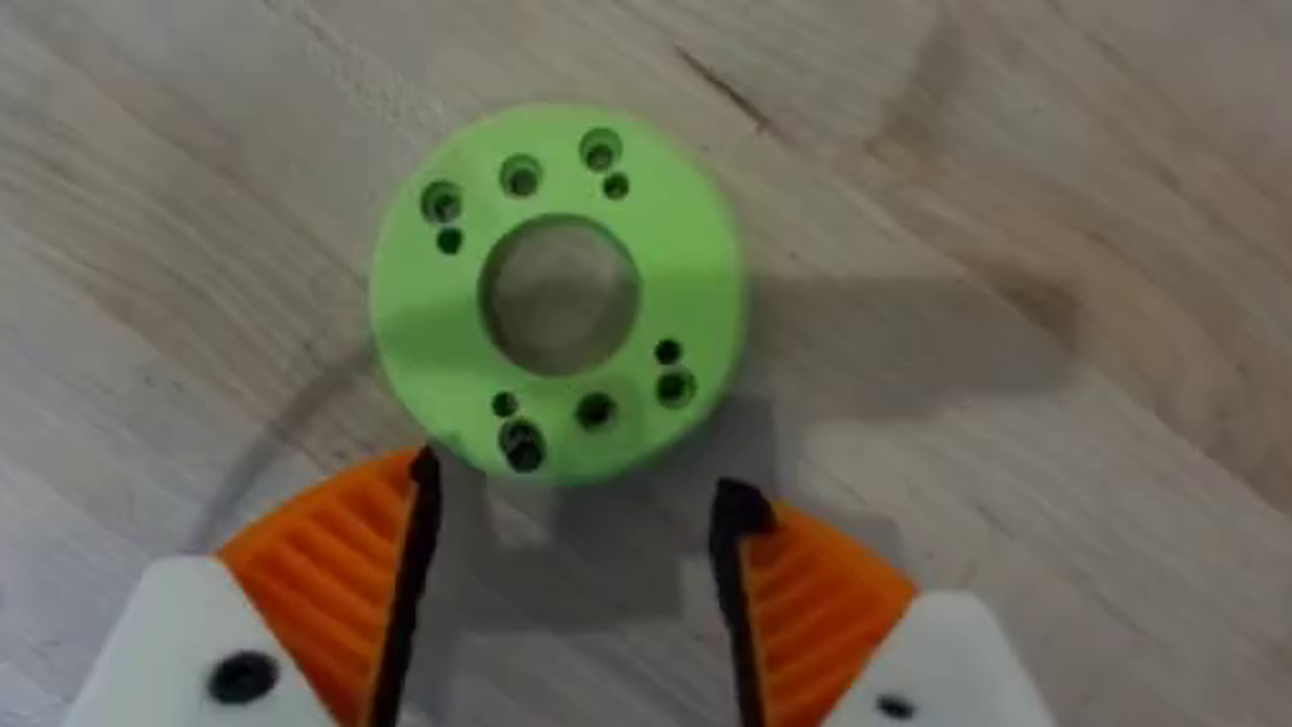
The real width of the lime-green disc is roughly 3 in.
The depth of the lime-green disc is 8 in.
